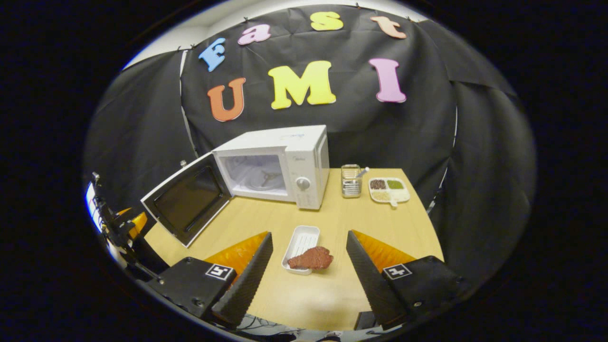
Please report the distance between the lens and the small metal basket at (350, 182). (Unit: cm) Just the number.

51.9

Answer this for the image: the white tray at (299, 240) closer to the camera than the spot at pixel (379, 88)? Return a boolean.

true

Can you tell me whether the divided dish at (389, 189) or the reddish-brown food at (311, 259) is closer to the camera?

reddish-brown food

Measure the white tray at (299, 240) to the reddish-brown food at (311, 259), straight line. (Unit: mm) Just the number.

107

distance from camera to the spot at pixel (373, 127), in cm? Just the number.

69.2

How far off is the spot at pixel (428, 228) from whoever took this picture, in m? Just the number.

0.306

